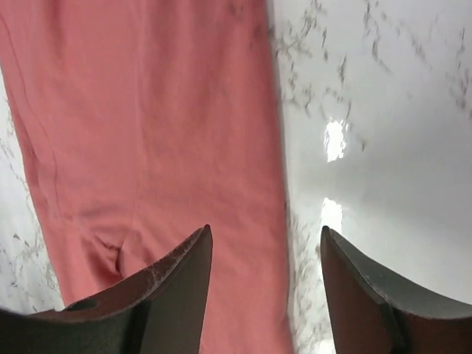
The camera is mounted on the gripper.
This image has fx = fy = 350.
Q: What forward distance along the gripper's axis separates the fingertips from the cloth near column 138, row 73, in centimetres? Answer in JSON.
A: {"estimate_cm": 11.5}
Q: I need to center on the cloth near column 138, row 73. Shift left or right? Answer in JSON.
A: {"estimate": "left"}
